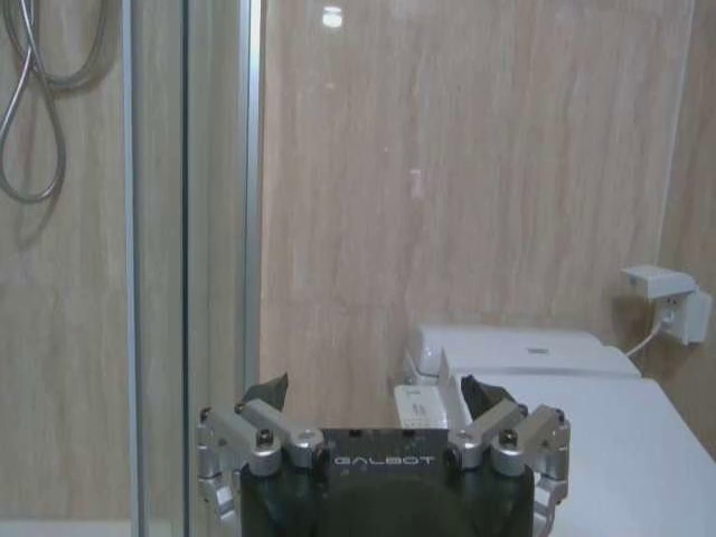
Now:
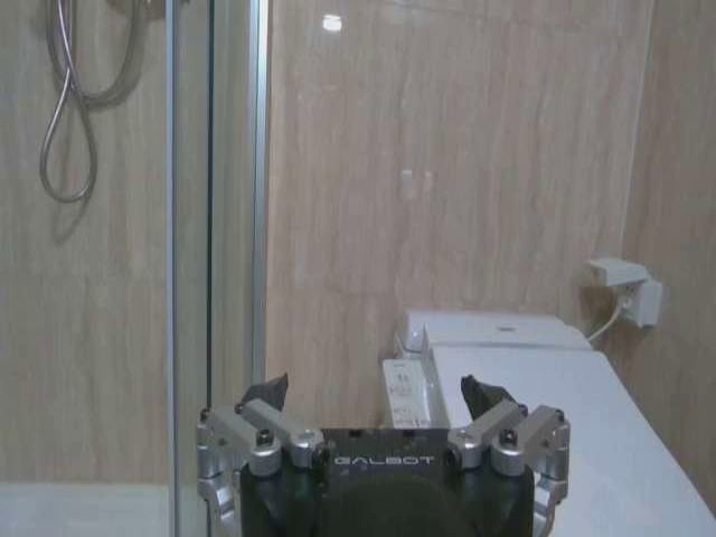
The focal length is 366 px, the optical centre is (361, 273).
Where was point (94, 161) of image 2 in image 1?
[62, 156]
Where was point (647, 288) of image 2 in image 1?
[693, 300]
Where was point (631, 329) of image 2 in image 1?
[673, 346]
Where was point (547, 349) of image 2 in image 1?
[590, 377]
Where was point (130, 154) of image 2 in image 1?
[104, 148]
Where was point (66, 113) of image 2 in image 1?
[28, 99]
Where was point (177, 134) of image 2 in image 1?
[139, 117]
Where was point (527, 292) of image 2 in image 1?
[552, 303]
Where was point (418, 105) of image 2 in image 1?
[432, 93]
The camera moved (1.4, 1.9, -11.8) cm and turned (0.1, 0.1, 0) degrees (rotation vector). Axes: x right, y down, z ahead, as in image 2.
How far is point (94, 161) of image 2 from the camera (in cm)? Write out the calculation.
Same point in image 1: (62, 156)
Lens distortion: small, but non-square pixels can throw off triangulation
Estimated depth ≈ 93.6 cm
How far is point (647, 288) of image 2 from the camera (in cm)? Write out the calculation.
Same point in image 1: (693, 300)
Lens distortion: small
Corrected for the turn = (693, 300) rotated by (-0.1, -0.1, 0) degrees = (692, 301)
Shift in x = 692 - 647 = 45 px
Pixels from centre = 692 - 361 = 331 px
Depth = (focal length * move right - pixels from centre * move ahead) / shift = (366 * 1.4 - 331 * (-11.8)) / 45 = (512.4 - (-3905.8)) / 45 = 4418.2 / 45 = 98.2 cm
